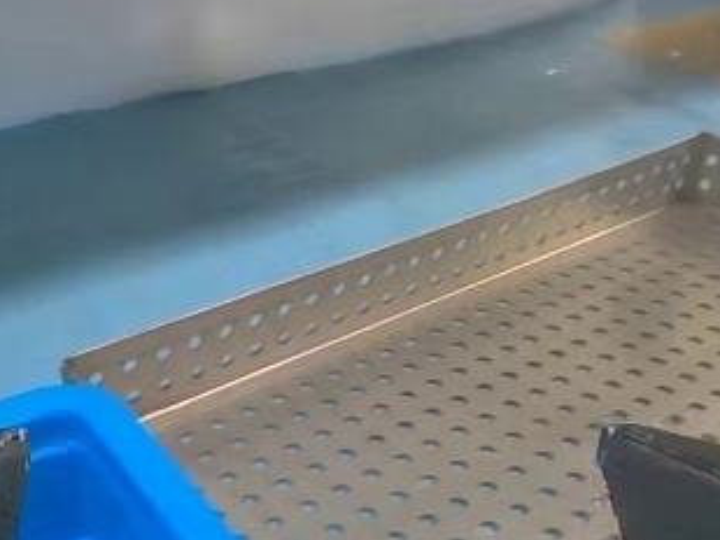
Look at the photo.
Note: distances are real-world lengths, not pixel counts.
point (224, 359) ↔ point (518, 110) distance: 0.39 m.
measured distance point (597, 292) to point (3, 492): 0.41 m.
distance camera to point (1, 499): 0.09 m.
